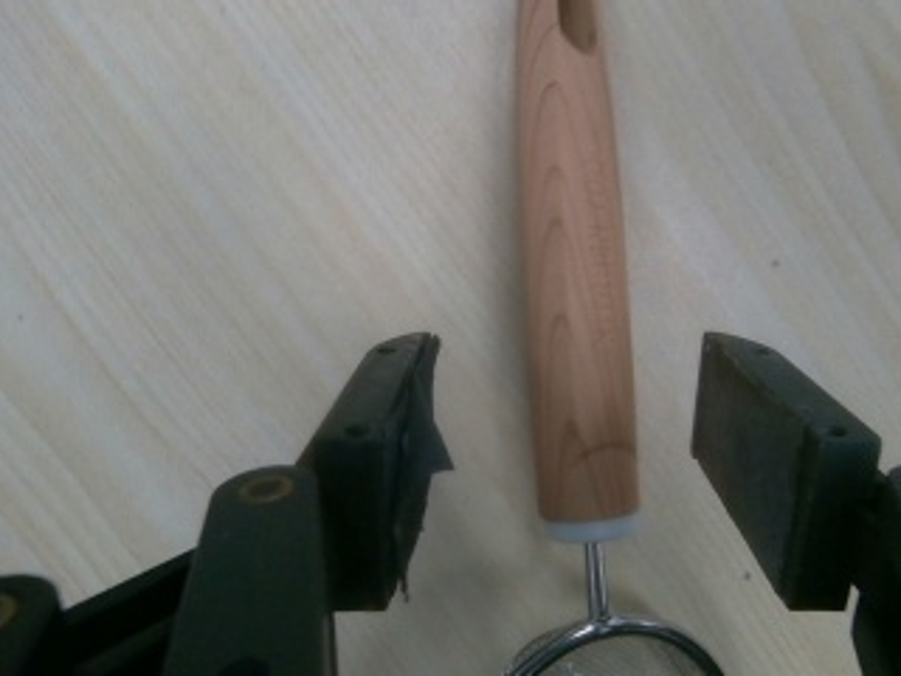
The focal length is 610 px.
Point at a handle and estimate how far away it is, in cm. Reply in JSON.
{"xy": [570, 283], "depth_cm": 12.5}
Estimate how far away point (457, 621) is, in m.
0.146
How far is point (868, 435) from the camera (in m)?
0.071
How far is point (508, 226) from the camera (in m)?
0.142
